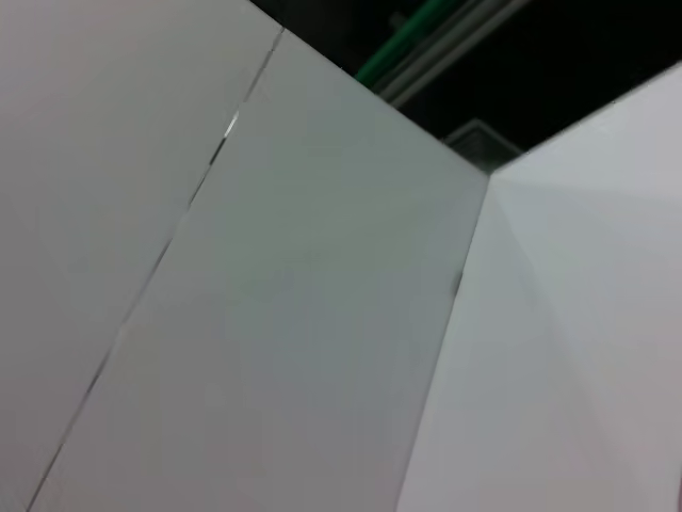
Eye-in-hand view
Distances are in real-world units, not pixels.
Estimate the distance that separates the spot at (616, 211) and the spot at (305, 191). Tell me briefly.
Answer:
Around 14.5 inches, point to point.
does the camera sit more than 70 inches from the spot at (84, 206)
Write 1 for yes and 0 for no.
Answer:
0
Of the spot at (51, 177) and the spot at (442, 73), is the latter farther from the camera? Write 1 for yes and 0 for no.
Answer:
1
distance from the spot at (244, 217) to the spot at (51, 177)? Tell me briefly.
Answer:
About 8.4 inches apart.
Please report the distance between the lens and the spot at (305, 191). Answer in a sentence.
Answer:
The depth is 32.6 inches.
What's the distance from my viewpoint to the spot at (244, 217)? Tell me briefly.
Answer:
Depth: 30.8 inches.
